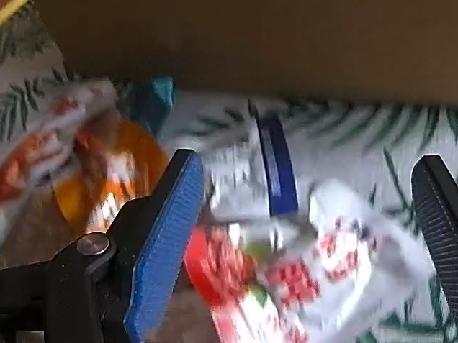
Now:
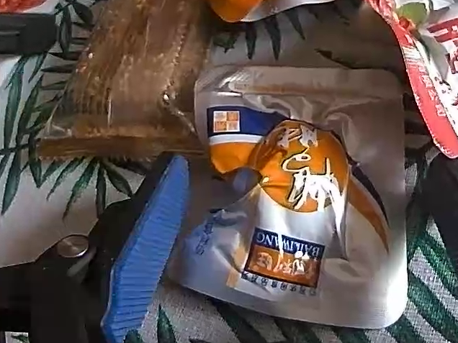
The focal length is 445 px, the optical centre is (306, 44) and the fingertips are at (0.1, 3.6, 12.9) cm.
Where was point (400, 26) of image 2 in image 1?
[227, 284]
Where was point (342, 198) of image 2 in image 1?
out of view
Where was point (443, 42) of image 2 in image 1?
[276, 286]
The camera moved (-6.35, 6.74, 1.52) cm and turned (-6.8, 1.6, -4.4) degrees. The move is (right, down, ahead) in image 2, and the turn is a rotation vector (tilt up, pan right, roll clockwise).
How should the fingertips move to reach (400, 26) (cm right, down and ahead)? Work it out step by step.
Same point in image 1: (227, 284)
Lens distortion: noticeable, but triangulation still works here
Without the rotation = (227, 284) rotated by (6.8, -1.6, 4.4) degrees = (203, 214)
Shift in x = 203 - 400 = -197 px
Pixels from centre = 203 - 306 = -103 px
Depth = (focal length * move right - pixels from centre * move ahead) / shift = (445 * (-6.35) - (-103) * 1.52) / (-197) = (-2825.75 - (-156.56)) / (-197) = -2669.19 / (-197) = 13.5 cm
Right of the camera = (x - centre x) * depth / focal length = (400 - 306) * 13.5 / 445 = 2.9 cm
Down from the camera = (y - centre y) * depth / focal length = (26 - 44) * 13.5 / 445 = -0.5 cm
From the fingertips = (right, down, depth) - fingertips = (2.9, -0.5, 13.5) - (0.1, 3.6, 12.9) = (2.8, -4.1, 0.6) cm
Between the fingers? no
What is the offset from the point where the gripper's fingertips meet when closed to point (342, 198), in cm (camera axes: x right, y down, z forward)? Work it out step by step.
Same point in image 1: out of view, so can't triangulate
Estimated depth ~ 10.9 cm
Right of the camera = (x - centre x) * depth / focal length = (342 - 306) * 10.9 / 445 = 0.9 cm
Down from the camera = (y - centre y) * depth / focal length = (198 - 44) * 10.9 / 445 = 3.8 cm
From the fingertips = (right, down, depth) - fingertips = (0.9, 3.8, 10.9) - (0.1, 3.6, 12.9) = (0.8, 0.2, -2.0) cm
Between the fingers? yes
